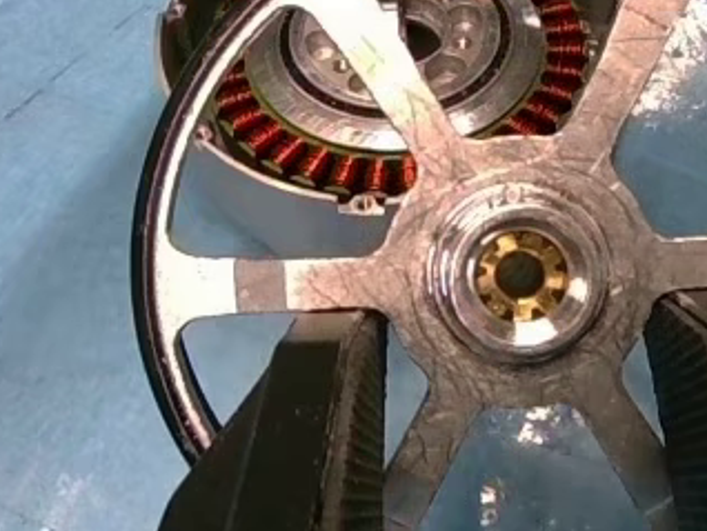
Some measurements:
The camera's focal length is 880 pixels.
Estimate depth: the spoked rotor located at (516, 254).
It's about 8.8 cm away.

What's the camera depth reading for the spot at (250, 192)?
I'd estimate 14.6 cm.

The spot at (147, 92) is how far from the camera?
Maybe 20.0 cm.

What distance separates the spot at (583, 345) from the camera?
Its depth is about 8.9 cm.

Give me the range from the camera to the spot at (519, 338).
Estimated at 8.8 cm.

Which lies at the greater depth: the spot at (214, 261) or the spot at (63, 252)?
I think the spot at (63, 252).

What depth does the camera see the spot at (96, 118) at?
Approximately 19.7 cm.

